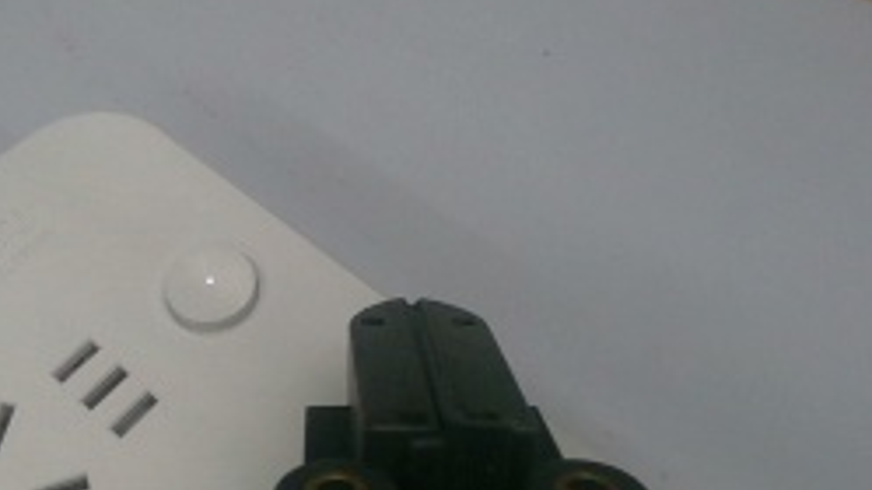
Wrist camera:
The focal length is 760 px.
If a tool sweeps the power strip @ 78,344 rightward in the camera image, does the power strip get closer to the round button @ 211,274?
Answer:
Yes
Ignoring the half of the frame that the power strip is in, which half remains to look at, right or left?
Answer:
Right
